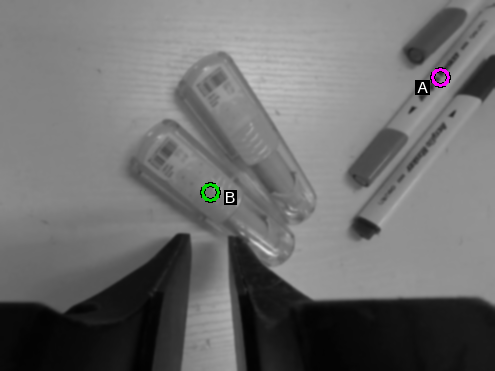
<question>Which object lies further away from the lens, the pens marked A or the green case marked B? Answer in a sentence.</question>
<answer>That would be the pens.</answer>
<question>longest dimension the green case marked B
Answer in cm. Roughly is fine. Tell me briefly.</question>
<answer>About 8 cm, I think.</answer>
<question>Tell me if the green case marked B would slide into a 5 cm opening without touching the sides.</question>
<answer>yes</answer>
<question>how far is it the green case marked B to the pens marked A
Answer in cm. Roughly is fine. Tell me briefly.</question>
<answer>Around 13 cm.</answer>
